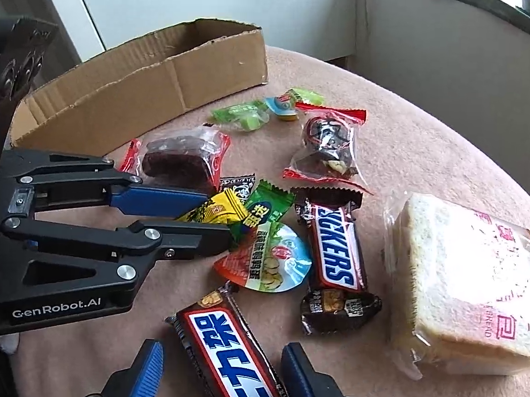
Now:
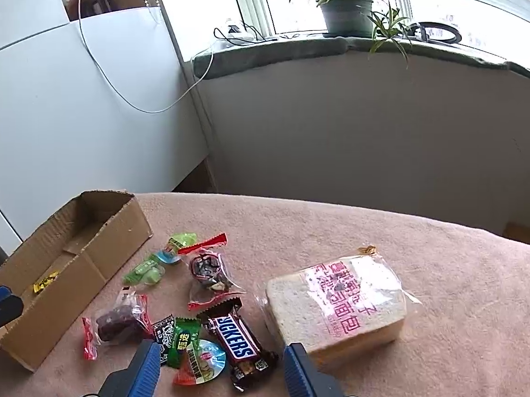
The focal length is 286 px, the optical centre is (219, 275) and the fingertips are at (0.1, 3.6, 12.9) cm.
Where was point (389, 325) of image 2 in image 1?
[527, 357]
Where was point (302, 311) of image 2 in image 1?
[447, 262]
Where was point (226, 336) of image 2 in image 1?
[325, 238]
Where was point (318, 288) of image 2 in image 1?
[478, 245]
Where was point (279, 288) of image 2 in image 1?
[426, 211]
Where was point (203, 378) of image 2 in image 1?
[260, 283]
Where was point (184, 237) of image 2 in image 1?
[309, 94]
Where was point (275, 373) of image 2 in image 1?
[365, 330]
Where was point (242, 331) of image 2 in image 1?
[350, 242]
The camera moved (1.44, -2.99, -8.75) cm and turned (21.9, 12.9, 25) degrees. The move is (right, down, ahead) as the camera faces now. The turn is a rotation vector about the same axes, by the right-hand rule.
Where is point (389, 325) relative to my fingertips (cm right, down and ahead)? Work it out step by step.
Same point in image 1: (527, 357)
Lens distortion: too large to triangulate
Estimated depth ≈ 17.6 cm
Right of the camera ≈ 12.1 cm
Down from the camera ≈ 3.6 cm
Offset = (right, down, depth) - fingertips = (12.1, 3.6, 17.6) - (0.1, 3.6, 12.9) = (12.0, 0.0, 4.7) cm
Would the fingertips close on that exact spot? no
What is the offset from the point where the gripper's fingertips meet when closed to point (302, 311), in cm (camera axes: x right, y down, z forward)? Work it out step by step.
Same point in image 1: (447, 262)
Lens distortion: too large to triangulate
Estimated depth ≈ 20.5 cm
Right of the camera ≈ 6.1 cm
Down from the camera ≈ 2.7 cm
Offset = (right, down, depth) - fingertips = (6.1, 2.7, 20.5) - (0.1, 3.6, 12.9) = (6.0, -0.9, 7.6) cm
Would the fingertips close on that exact spot? no
